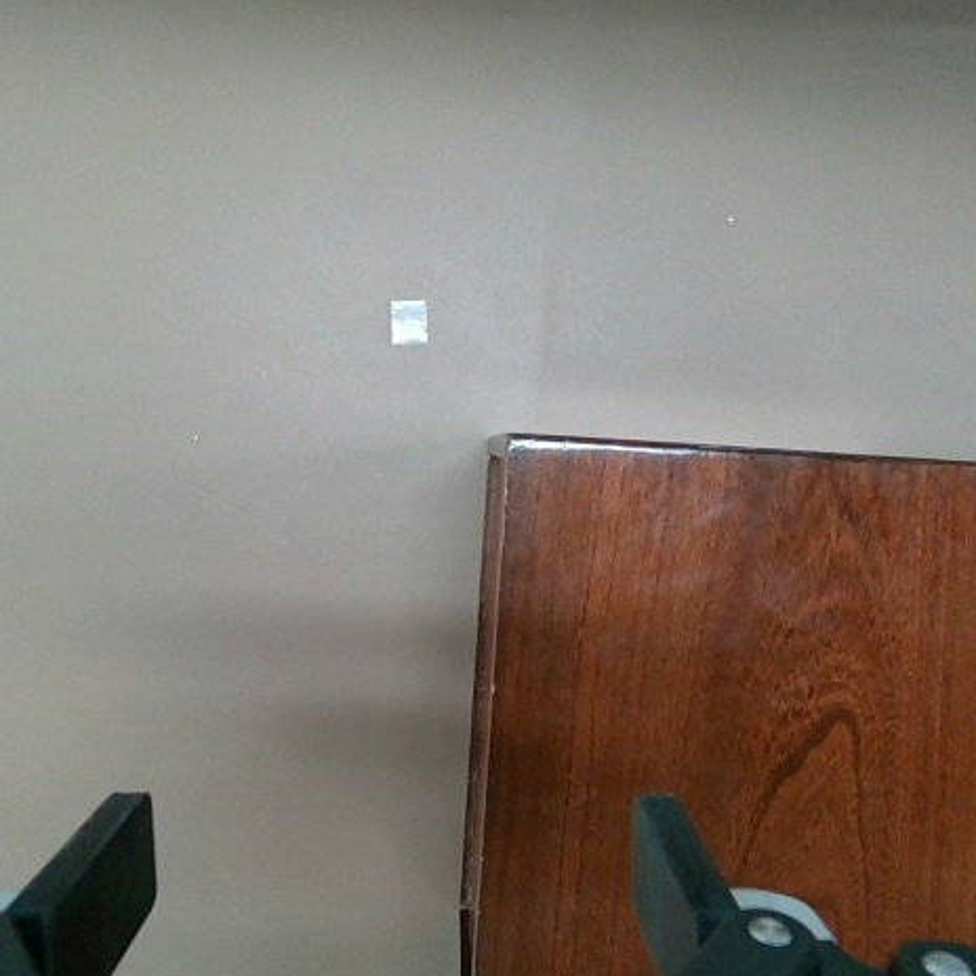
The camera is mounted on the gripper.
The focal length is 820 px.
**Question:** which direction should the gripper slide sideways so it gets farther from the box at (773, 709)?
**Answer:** Left

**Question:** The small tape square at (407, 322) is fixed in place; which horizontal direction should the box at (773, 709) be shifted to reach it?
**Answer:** Left

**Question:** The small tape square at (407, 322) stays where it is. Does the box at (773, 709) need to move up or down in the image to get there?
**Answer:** Up

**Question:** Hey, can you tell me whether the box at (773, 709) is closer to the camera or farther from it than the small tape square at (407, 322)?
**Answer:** Closer

